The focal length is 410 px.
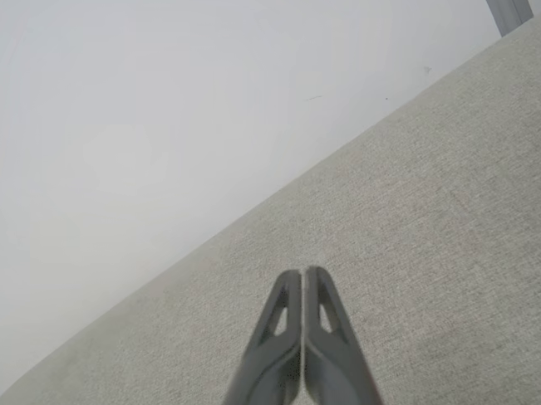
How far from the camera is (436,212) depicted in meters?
0.250

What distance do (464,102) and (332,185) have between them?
0.129 m

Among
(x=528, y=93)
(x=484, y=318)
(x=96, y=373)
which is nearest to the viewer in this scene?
(x=484, y=318)

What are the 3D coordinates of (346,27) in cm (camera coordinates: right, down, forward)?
(9.3, -21.5, 49.9)

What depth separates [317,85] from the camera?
1.685ft

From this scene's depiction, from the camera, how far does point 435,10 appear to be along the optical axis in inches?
20.19

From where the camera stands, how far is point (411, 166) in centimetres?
30.4

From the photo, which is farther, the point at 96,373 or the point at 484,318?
the point at 96,373

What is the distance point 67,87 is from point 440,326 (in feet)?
1.545

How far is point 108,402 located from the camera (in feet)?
1.165

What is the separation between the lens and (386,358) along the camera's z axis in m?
0.203

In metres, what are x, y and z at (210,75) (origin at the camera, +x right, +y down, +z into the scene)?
(-0.072, -0.154, 0.500)

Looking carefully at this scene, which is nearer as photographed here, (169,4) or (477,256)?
(477,256)

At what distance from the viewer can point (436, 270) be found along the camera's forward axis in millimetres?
219

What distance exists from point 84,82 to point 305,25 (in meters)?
0.268

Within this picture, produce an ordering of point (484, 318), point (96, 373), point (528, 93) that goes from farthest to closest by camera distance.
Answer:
point (96, 373), point (528, 93), point (484, 318)

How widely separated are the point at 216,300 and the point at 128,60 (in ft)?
0.996

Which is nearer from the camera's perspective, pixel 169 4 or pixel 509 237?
pixel 509 237

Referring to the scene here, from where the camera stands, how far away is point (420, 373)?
0.616 feet

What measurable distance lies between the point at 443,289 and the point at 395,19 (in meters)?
0.410

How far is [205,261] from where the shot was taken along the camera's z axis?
1.411 feet

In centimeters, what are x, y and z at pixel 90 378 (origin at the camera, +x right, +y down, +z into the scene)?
(-18.3, 17.8, 41.8)

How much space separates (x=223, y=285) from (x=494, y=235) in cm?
23.0
